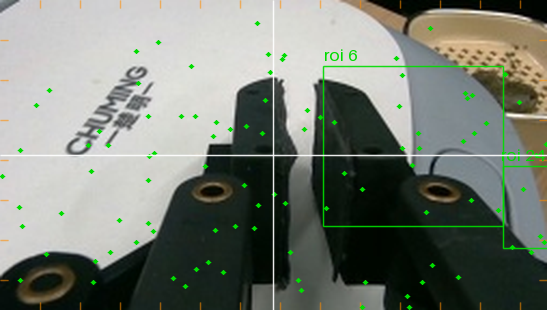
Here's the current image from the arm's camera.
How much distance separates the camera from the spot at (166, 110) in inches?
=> 4.8 in.
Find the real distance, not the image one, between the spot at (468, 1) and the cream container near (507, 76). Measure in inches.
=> 36.4 in.
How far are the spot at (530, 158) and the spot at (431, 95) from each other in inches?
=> 10.1 in.
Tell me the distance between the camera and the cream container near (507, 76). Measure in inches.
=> 15.5 in.
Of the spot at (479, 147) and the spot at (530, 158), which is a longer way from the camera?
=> The spot at (530, 158).
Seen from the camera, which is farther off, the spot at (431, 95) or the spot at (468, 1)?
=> The spot at (468, 1).
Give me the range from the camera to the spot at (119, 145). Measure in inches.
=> 4.8 in.
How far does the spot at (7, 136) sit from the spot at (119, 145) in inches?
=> 1.2 in.
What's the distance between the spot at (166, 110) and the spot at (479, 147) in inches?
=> 3.4 in.
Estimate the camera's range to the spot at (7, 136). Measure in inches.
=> 4.8 in.
